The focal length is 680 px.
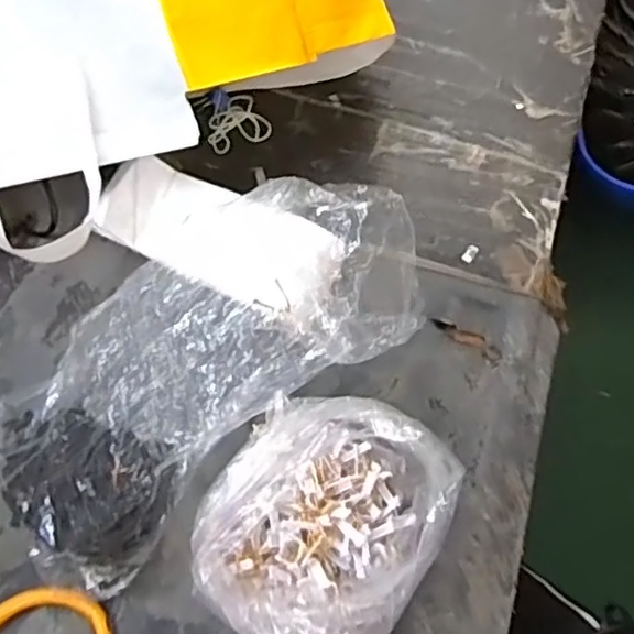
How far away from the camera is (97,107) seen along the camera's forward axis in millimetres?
497

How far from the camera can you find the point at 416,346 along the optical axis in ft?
1.69

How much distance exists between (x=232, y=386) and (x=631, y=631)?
0.38 m

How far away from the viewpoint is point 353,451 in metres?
0.44

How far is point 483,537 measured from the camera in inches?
18.18

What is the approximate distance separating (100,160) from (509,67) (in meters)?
0.38

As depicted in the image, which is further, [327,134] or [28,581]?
[327,134]

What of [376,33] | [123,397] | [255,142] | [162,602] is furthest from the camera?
[255,142]

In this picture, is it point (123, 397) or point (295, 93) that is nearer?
point (123, 397)

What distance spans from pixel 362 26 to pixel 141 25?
0.560 feet

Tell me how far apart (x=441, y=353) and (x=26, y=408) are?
0.30m

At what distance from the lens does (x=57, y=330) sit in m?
0.54

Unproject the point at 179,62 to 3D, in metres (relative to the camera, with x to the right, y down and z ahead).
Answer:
(-0.092, -0.173, 0.453)

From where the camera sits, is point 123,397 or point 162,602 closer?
point 123,397

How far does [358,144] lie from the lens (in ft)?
1.94

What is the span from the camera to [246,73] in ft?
1.56

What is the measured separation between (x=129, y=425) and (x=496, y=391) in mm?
261

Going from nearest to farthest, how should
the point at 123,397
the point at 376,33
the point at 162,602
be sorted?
1. the point at 123,397
2. the point at 162,602
3. the point at 376,33

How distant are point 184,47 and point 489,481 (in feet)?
1.19

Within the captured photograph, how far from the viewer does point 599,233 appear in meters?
1.26

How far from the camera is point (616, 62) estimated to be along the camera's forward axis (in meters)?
1.30

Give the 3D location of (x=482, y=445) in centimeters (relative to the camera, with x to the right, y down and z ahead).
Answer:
(11.9, 9.0, 49.0)

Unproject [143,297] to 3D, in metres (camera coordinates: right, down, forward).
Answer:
(-0.111, -0.014, 0.446)
